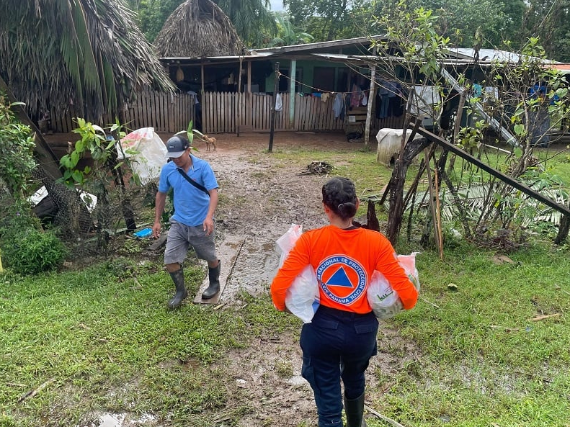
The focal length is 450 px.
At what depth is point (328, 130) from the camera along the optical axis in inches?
647

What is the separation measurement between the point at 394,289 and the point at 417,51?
4465 mm

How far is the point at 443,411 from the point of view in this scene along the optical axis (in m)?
2.97

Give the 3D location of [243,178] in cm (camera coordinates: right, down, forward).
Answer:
(-88, -72, 937)

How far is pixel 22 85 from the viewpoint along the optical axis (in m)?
6.91

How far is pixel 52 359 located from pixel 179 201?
5.28 feet

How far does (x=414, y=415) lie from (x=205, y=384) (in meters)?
1.45

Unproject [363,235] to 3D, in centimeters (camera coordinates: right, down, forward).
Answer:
(38, 11, 217)

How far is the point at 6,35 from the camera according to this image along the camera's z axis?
20.3 ft

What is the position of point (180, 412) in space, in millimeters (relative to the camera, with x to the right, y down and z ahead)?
(-690, 1318, 2937)

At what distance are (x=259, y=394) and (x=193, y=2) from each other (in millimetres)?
16405

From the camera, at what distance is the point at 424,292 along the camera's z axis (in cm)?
455

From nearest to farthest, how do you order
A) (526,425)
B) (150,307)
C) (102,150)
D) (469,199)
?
(526,425) → (150,307) → (102,150) → (469,199)

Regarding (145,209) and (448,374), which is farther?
(145,209)

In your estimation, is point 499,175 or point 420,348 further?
point 499,175

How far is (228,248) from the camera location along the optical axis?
581cm

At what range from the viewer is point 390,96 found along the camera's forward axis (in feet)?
50.4

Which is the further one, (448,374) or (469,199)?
(469,199)

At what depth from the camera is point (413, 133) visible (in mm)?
5270

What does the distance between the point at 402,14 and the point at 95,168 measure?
4794mm

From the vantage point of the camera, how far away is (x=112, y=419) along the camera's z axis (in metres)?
2.88

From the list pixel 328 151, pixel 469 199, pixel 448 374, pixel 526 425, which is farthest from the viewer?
pixel 328 151

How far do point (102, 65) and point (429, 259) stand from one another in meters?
5.16
